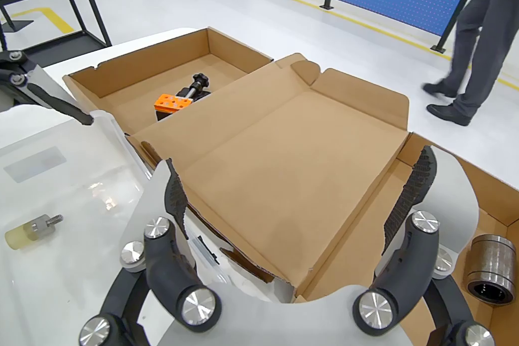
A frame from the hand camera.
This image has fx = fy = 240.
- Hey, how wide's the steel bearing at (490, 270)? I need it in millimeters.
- 57 millimeters
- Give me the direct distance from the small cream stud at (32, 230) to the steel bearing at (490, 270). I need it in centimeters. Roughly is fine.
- Around 56 centimeters, point to point.
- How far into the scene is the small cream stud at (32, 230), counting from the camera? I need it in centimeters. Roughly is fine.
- The depth is 30 centimeters.
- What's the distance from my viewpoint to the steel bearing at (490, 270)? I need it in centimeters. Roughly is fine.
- Depth: 27 centimeters.
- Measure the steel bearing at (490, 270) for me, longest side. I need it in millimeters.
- It's 84 millimeters long.
